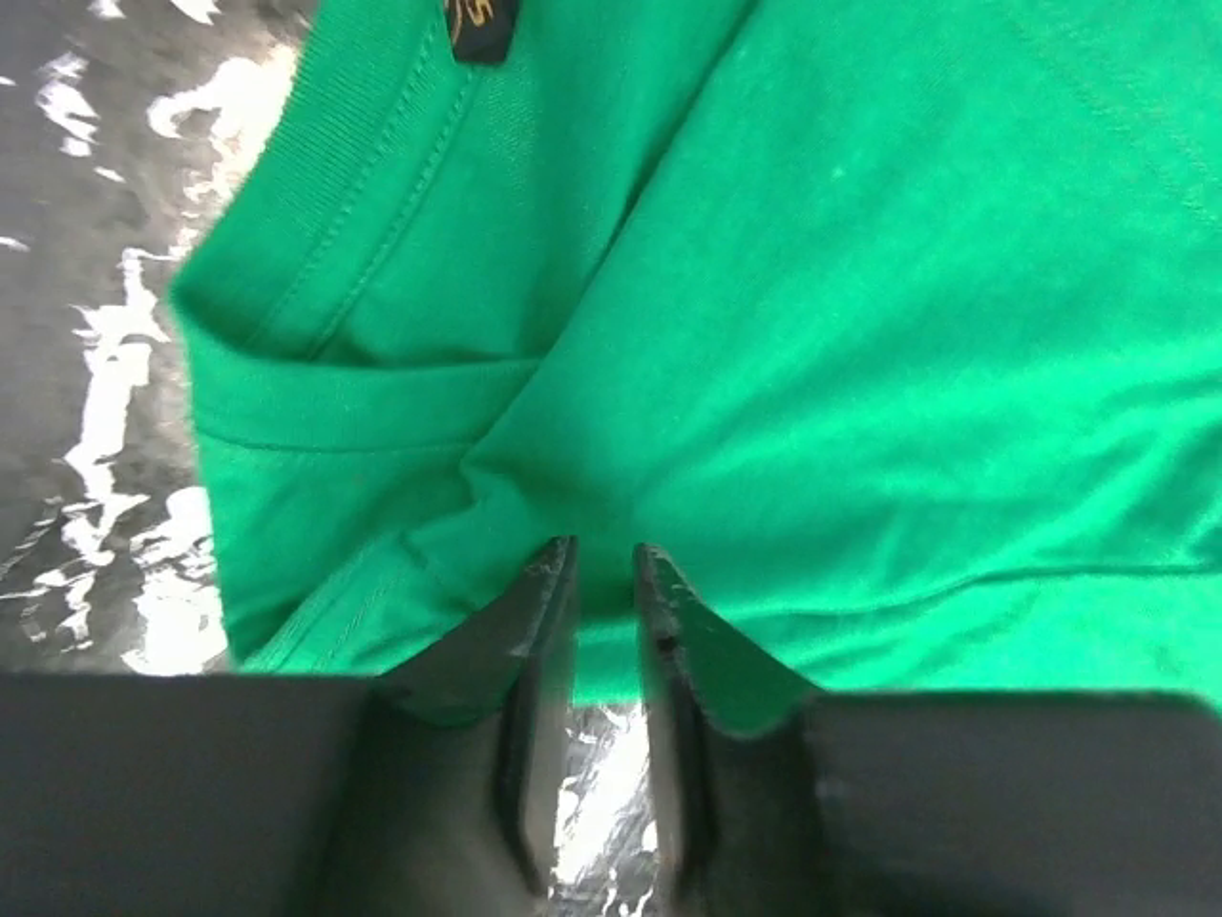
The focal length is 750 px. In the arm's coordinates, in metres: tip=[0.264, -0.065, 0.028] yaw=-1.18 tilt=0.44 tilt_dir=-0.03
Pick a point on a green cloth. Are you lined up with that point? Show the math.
Green cloth: at (825, 297)
Spot straight below the gripper: (596, 538)
Error right in the image: about 0.044 m
Error up in the image: about 0.050 m
Image right, in the arm's axes = (cos(yaw), sin(yaw)) = (cos(-1.18), sin(-1.18)) = (0.381, -0.925)
Image up, in the arm's axes = (-sin(yaw), cos(yaw)) = (0.925, 0.381)
Move = error right * image right + error up * image up = 0.044 * (0.381, -0.925) + 0.050 * (0.925, 0.381) = (0.063, -0.022) m
New position = tip + move = (0.264, -0.065) + (0.063, -0.022) = (0.327, -0.087) m
Distance to move = sqrt(0.063^2 + (-0.022)^2) = 0.067 m
Lined up (within 0.02 m)? 0.067 >= 0.02, so no
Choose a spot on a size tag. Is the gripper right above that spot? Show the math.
Size tag: at (493, 29)
Spot straight below the gripper: (596, 538)
Error right in the image: about -0.015 m
Error up in the image: about 0.094 m
Image right, in the arm's axes = (cos(yaw), sin(yaw)) = (cos(-1.18), sin(-1.18)) = (0.381, -0.925)
Image up, in the arm's axes = (-sin(yaw), cos(yaw)) = (0.925, 0.381)
Move = error right * image right + error up * image up = -0.015 * (0.381, -0.925) + 0.094 * (0.925, 0.381) = (0.081, 0.050) m
New position = tip + move = (0.264, -0.065) + (0.081, 0.050) = (0.345, -0.015) m
Distance to move = sqrt(0.081^2 + 0.050^2) = 0.095 m
Lined up (within 0.02 m)? 0.095 >= 0.02, so no
